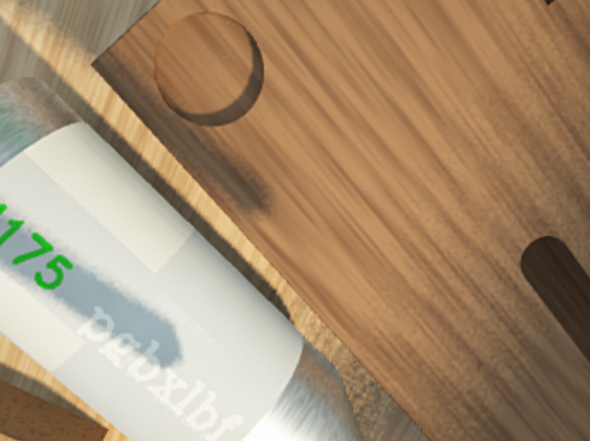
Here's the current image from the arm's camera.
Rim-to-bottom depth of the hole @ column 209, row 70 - 0.004 m
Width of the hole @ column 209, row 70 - 0.029 m
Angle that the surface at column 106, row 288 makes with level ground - 20 degrees
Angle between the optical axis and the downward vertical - 11 degrees
